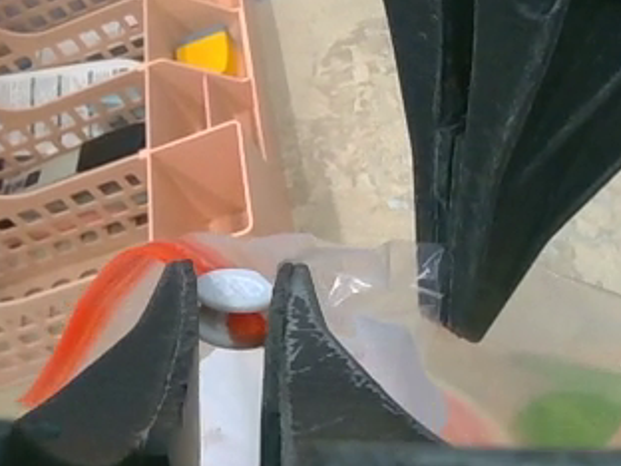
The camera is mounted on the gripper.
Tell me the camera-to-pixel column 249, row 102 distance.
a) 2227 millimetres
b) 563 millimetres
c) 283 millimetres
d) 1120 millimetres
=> b) 563 millimetres
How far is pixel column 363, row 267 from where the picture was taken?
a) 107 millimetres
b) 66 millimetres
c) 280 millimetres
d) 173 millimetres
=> d) 173 millimetres
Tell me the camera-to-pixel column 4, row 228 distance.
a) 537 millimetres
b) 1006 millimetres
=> a) 537 millimetres
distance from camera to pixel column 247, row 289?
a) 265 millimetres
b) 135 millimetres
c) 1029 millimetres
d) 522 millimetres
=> b) 135 millimetres
